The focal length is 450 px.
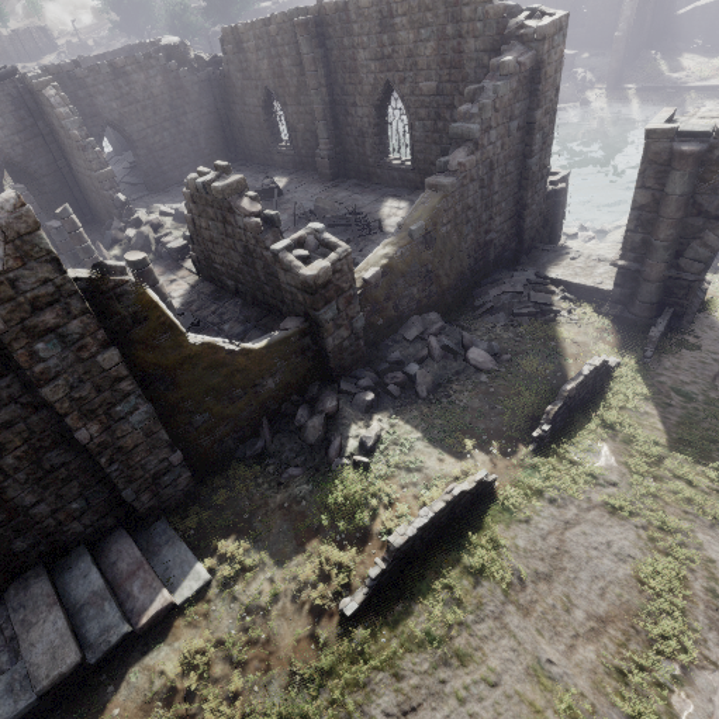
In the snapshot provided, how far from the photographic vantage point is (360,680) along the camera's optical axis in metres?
7.08

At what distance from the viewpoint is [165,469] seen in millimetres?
9356

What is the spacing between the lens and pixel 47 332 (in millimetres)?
6784

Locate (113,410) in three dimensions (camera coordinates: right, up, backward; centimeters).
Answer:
(-456, -93, -804)

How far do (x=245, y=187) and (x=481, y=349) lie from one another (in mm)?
7993

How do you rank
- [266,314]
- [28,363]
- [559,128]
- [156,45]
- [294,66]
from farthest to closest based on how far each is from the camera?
[559,128] > [156,45] > [294,66] > [266,314] > [28,363]

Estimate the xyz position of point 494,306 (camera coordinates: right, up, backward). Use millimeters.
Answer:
(4498, 1815, -15499)

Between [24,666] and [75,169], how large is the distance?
21.4 metres

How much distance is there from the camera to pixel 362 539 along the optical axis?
29.8 ft

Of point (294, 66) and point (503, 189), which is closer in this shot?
point (503, 189)

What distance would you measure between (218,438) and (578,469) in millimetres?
7958

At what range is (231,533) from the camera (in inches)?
371

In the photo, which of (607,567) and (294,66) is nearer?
(607,567)

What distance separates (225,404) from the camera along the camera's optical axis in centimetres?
1025

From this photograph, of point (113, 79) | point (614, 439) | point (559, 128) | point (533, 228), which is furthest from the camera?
point (559, 128)

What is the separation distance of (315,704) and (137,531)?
5.26m

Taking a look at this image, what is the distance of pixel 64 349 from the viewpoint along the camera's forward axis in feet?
23.1

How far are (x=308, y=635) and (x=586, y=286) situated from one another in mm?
13437

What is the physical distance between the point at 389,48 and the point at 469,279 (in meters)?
9.24

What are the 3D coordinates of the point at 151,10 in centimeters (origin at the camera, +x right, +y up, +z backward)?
(-3427, 5723, -7084)

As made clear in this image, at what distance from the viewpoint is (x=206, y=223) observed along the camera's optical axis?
1324 centimetres

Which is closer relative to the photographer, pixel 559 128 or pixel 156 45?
pixel 156 45

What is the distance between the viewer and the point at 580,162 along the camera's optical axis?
109 ft
